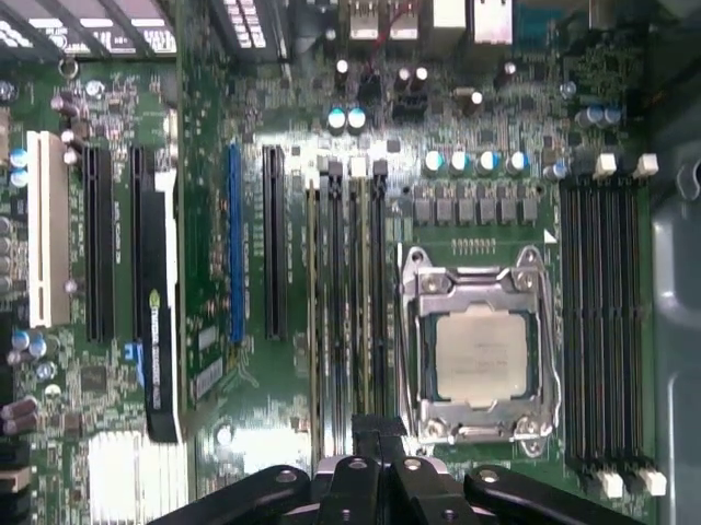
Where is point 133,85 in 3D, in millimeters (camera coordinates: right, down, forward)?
(-103, -87, 204)

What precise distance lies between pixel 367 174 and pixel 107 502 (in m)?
0.190

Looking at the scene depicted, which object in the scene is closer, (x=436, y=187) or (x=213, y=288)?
(x=213, y=288)

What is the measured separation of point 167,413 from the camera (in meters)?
0.136

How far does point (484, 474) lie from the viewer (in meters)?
0.106

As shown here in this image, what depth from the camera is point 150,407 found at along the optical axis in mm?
136

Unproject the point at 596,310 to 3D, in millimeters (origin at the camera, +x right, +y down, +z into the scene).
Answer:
(121, 20, 210)

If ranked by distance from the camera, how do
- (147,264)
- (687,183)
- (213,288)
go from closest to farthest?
(147,264), (213,288), (687,183)

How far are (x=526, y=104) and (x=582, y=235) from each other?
0.231 ft

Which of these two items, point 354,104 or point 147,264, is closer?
point 147,264

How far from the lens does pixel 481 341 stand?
20.3cm

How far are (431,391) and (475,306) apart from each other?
45 mm

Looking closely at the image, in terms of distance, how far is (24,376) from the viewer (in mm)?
201

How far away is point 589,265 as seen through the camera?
209 mm

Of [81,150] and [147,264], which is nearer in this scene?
[147,264]

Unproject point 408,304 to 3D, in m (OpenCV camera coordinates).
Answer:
(0.028, 0.017, 0.207)

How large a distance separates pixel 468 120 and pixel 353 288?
9.9 centimetres

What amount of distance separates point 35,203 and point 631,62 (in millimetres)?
290

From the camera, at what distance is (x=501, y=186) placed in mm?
211

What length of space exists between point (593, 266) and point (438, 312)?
80 millimetres

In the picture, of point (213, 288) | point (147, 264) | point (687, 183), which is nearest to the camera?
point (147, 264)

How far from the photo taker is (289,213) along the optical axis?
20.7 centimetres

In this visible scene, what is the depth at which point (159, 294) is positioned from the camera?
13.6 cm
